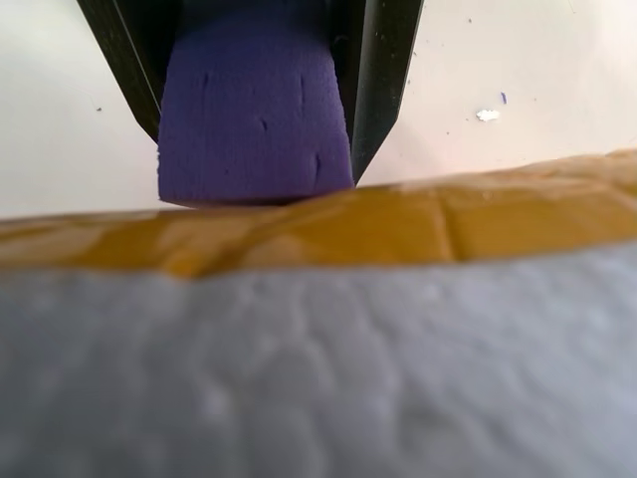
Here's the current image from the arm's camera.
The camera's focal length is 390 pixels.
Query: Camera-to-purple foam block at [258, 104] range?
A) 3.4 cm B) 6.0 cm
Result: B
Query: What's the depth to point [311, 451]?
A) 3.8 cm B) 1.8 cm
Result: A
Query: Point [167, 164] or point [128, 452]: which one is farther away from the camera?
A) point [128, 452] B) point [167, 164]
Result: B
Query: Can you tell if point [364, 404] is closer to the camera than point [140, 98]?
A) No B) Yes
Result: B
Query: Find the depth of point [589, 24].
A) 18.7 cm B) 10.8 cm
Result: A
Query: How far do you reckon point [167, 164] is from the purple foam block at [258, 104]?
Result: 1.6 cm
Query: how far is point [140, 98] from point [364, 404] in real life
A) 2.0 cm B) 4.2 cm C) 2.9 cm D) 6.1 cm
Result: D
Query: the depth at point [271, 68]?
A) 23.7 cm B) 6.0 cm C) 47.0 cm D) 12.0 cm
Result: B
